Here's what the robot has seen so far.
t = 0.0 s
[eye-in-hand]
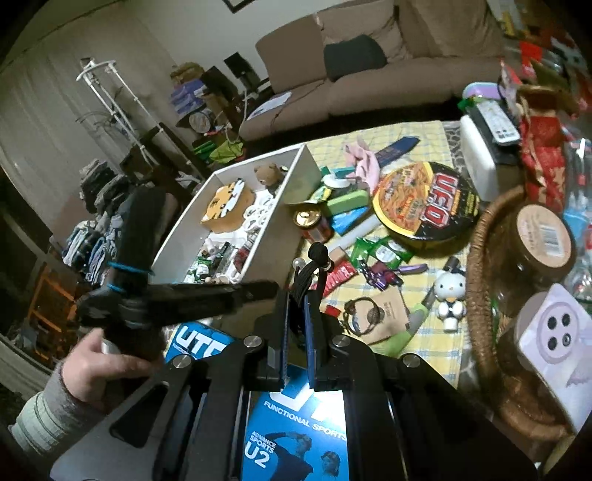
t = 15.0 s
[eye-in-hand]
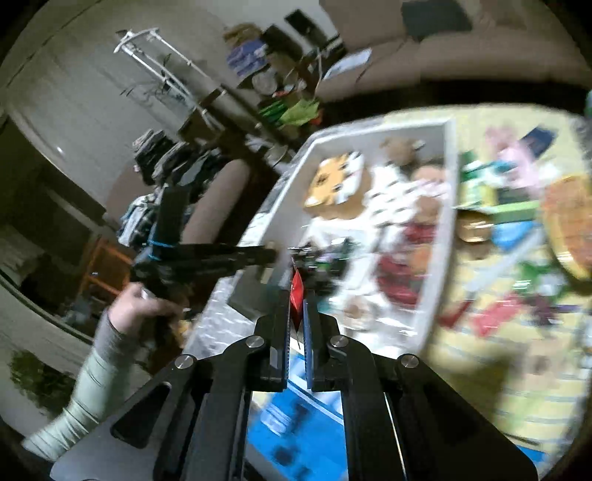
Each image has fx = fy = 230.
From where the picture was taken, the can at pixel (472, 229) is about twenty-two centimetres away.
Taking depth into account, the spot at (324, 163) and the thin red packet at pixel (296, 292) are forty-three centimetres apart.
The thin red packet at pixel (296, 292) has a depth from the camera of twelve centimetres.
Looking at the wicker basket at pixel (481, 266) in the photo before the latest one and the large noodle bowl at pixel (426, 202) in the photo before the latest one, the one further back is the large noodle bowl.
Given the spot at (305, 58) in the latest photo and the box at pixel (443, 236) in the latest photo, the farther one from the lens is the spot at (305, 58) in the latest photo.
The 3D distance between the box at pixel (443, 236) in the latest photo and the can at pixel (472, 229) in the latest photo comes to seven centimetres.
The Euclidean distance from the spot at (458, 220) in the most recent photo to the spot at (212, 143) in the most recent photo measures one hundred twenty-one centimetres.
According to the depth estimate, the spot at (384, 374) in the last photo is six centimetres from the camera.
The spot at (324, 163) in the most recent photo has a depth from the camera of forty-nine centimetres.
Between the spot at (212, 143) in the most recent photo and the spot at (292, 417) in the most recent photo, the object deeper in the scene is the spot at (212, 143) in the most recent photo.
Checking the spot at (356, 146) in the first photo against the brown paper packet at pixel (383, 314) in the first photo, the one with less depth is the brown paper packet at pixel (383, 314) in the first photo.
